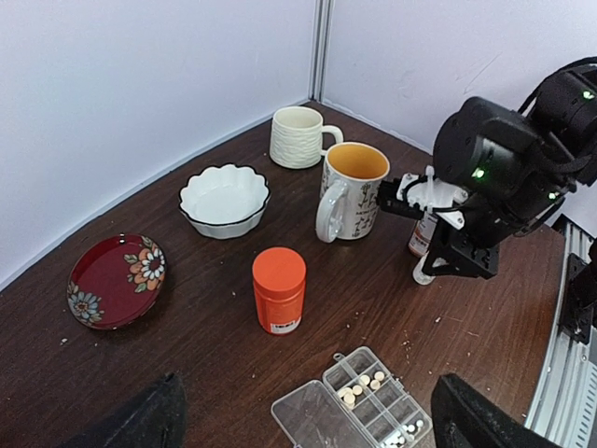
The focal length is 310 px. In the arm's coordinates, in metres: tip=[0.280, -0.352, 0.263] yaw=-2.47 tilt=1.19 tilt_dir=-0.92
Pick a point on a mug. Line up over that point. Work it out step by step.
Mug: pixel (355, 167)
Spot straight below the gripper: below the image
Offset right in the image ≈ 0.074 m
Offset up in the image ≈ 0.357 m
Image right, in the arm's axes = (cos(yaw), sin(yaw)) = (cos(-2.47), sin(-2.47)) = (-0.783, -0.622)
Image up, in the arm's axes = (-sin(yaw), cos(yaw)) = (0.622, -0.783)
Move = offset right * image right + offset up * image up = 0.074 * (-0.783, -0.622) + 0.357 * (0.622, -0.783) = (0.164, -0.326) m
Goal = tip + move = (0.280, -0.352) + (0.164, -0.326) = (0.444, -0.678) m
Length of the move = sqrt(0.164^2 + (-0.326)^2) = 0.365 m
Already lined up (within 0.02 m)? 0.365 >= 0.02, so no
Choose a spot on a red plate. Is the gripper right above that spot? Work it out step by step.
Red plate: pixel (117, 280)
Spot straight below the gripper: below the image
Offset right in the image ≈ -0.257 m
Offset up in the image ≈ 0.189 m
Image right, in the arm's axes = (cos(yaw), sin(yaw)) = (cos(-2.47), sin(-2.47)) = (-0.783, -0.622)
Image up, in the arm's axes = (-sin(yaw), cos(yaw)) = (0.622, -0.783)
Move = offset right * image right + offset up * image up = -0.257 * (-0.783, -0.622) + 0.189 * (0.622, -0.783) = (0.319, 0.012) m
Goal = tip + move = (0.280, -0.352) + (0.319, 0.012) = (0.599, -0.340) m
Length of the move = sqrt(0.319^2 + 0.012^2) = 0.319 m
Lined up (within 0.02 m)? 0.319 >= 0.02, so no
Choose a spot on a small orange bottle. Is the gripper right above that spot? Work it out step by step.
Small orange bottle: pixel (278, 268)
Spot straight below the gripper: below the image
Offset right in the image ≈ -0.024 m
Offset up in the image ≈ 0.157 m
Image right, in the arm's axes = (cos(yaw), sin(yaw)) = (cos(-2.47), sin(-2.47)) = (-0.783, -0.622)
Image up, in the arm's axes = (-sin(yaw), cos(yaw)) = (0.622, -0.783)
Move = offset right * image right + offset up * image up = -0.024 * (-0.783, -0.622) + 0.157 * (0.622, -0.783) = (0.116, -0.108) m
Goal = tip + move = (0.280, -0.352) + (0.116, -0.108) = (0.396, -0.460) m
Length of the move = sqrt(0.116^2 + (-0.108)^2) = 0.158 m
Lined up (within 0.02 m)? 0.158 >= 0.02, so no
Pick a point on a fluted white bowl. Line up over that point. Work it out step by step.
Fluted white bowl: pixel (225, 200)
Spot straight below the gripper: below the image
Offset right in the image ≈ -0.125 m
Offset up in the image ≈ 0.354 m
Image right, in the arm's axes = (cos(yaw), sin(yaw)) = (cos(-2.47), sin(-2.47)) = (-0.783, -0.622)
Image up, in the arm's axes = (-sin(yaw), cos(yaw)) = (0.622, -0.783)
Move = offset right * image right + offset up * image up = -0.125 * (-0.783, -0.622) + 0.354 * (0.622, -0.783) = (0.318, -0.199) m
Goal = tip + move = (0.280, -0.352) + (0.318, -0.199) = (0.598, -0.551) m
Length of the move = sqrt(0.318^2 + (-0.199)^2) = 0.375 m
Already lined up (within 0.02 m)? 0.375 >= 0.02, so no
